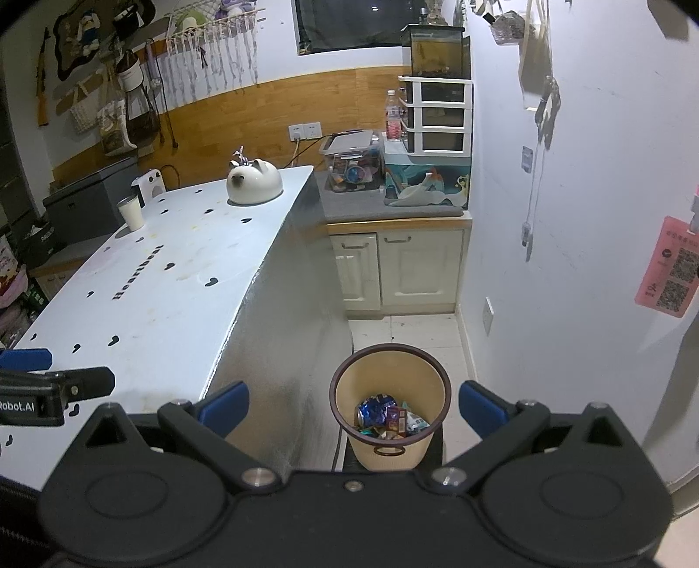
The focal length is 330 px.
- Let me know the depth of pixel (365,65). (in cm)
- About 127.1 cm.
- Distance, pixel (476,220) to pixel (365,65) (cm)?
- Straight line: 95.9 cm.
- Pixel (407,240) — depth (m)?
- The depth is 1.238 m.
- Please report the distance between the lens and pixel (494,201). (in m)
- Roughly 0.871 m from the viewpoint.
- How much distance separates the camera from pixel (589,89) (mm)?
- 313 mm from the camera.
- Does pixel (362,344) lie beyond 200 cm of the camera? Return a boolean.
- False
